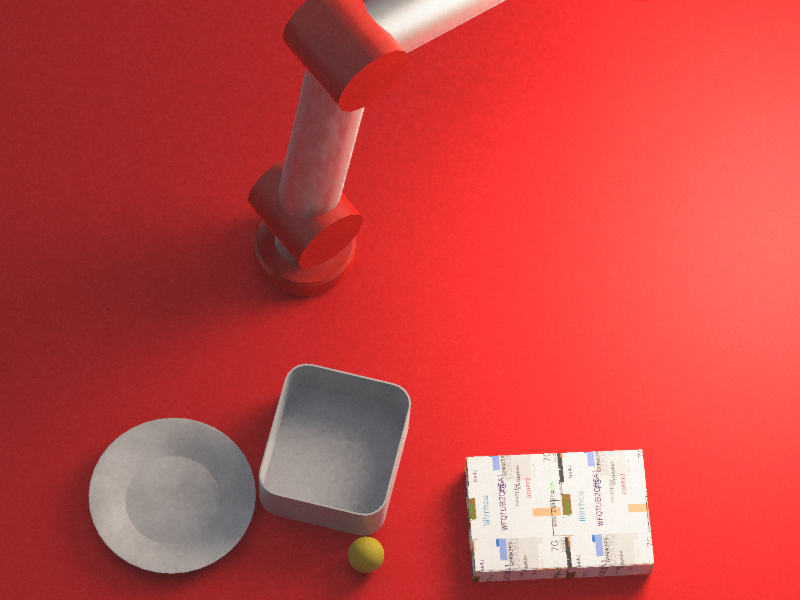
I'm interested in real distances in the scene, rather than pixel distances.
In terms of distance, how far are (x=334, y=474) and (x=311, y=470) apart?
28 millimetres

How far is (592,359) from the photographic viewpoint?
3.538 m

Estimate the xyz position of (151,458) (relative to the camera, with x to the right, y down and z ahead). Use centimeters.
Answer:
(-29.9, 19.1, 345.4)

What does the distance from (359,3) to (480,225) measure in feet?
1.680

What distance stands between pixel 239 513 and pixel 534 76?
0.714 meters

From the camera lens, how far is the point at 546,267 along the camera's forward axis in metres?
3.589

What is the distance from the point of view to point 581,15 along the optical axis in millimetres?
3747

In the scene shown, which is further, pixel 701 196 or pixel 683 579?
pixel 701 196

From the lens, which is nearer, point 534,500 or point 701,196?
point 534,500

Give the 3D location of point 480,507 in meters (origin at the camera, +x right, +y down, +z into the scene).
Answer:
(0.096, 0.246, 3.411)

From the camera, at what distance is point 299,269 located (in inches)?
139.22

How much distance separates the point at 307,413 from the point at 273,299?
0.525 feet

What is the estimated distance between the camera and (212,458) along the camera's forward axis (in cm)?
345.3

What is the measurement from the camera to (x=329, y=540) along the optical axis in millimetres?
3424

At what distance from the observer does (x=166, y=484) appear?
3.442 m

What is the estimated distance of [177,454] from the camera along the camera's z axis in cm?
345.8
